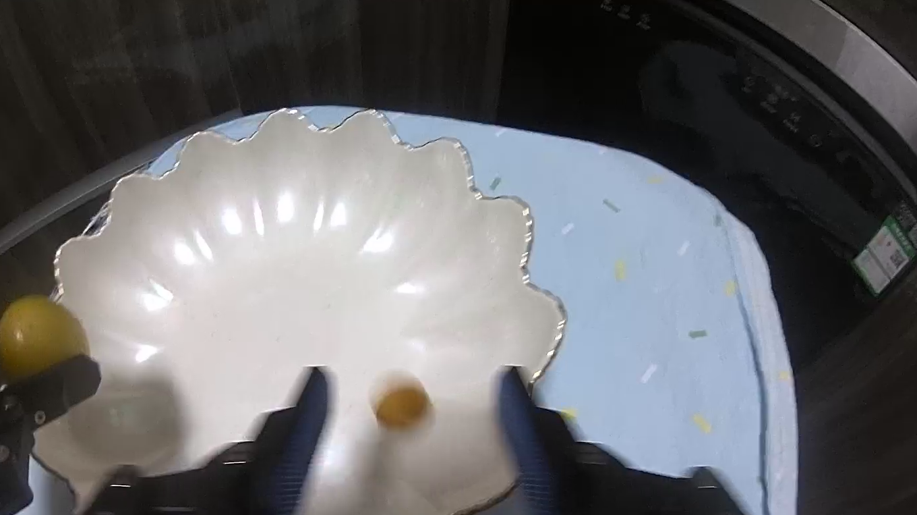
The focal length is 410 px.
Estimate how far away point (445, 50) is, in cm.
56.2
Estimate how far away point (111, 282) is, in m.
0.211
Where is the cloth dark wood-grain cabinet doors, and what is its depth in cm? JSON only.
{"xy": [210, 43], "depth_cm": 39.5}
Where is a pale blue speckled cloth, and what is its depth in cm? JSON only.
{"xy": [639, 273], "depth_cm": 24.9}
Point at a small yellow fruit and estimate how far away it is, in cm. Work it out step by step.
Location: (401, 405)
Edges: (382, 425), (422, 386)
Size in the image = √((422 - 382)² + (425 - 386)²) = 56 px
Actual size ≈ 2.8 cm
Depth = focal length · actual size / size in the image = 410 · 2.8 / 56 = 20.5 cm
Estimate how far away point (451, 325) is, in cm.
21.7
